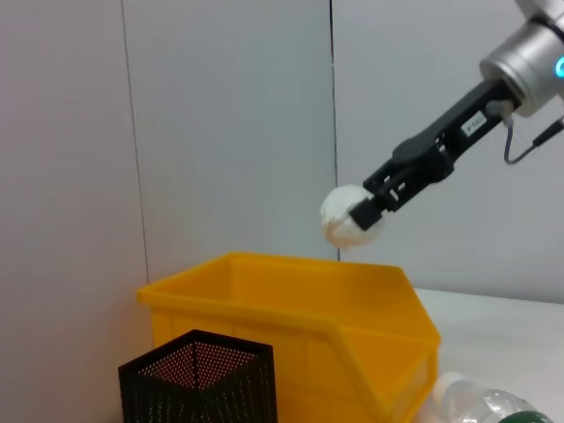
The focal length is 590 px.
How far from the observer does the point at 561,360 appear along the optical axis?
596 mm

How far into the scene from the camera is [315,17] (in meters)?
0.815

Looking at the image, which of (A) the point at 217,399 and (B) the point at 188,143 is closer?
(A) the point at 217,399

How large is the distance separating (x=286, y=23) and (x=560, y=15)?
38.1 centimetres

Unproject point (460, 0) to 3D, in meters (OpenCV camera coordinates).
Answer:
(0.232, -0.274, 0.769)

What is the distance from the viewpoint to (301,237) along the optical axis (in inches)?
31.88

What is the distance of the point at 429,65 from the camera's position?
804mm

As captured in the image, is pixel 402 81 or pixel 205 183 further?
pixel 402 81

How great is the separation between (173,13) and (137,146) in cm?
13.7

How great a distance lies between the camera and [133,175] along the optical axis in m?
0.522

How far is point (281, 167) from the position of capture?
752 millimetres

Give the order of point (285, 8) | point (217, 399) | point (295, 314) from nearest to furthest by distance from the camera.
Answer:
point (217, 399) < point (295, 314) < point (285, 8)

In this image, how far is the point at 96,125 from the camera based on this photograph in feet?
1.583

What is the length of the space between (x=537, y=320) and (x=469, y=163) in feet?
0.733

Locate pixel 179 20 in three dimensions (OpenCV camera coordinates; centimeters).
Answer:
(-9.9, -18.4, 56.9)

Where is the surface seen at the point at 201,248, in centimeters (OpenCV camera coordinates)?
(-8.4, 3.8, 61.4)

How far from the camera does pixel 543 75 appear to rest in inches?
17.24

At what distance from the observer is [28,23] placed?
0.424m

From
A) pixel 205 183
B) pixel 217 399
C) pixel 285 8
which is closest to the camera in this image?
pixel 217 399

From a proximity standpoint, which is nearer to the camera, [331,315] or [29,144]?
[29,144]

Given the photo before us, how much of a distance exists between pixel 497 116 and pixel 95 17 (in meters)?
0.328

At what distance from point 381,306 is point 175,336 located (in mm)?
181

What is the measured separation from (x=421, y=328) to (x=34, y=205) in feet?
1.077
